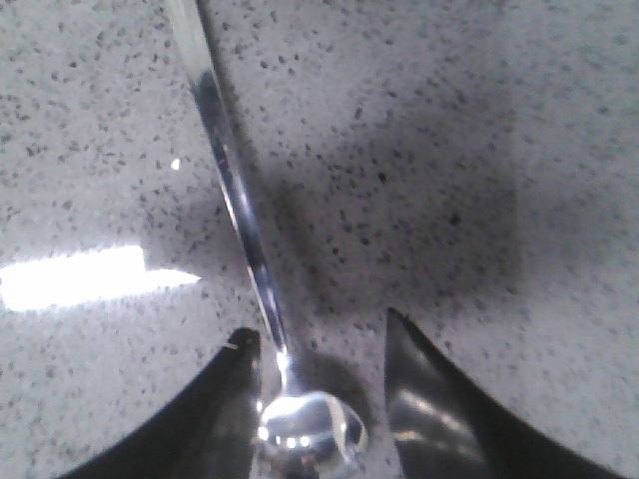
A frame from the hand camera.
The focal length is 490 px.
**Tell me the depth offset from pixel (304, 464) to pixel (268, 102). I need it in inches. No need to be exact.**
roughly -1 inch

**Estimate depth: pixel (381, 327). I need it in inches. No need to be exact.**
roughly 6 inches

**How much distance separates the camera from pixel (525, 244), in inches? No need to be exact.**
roughly 6 inches

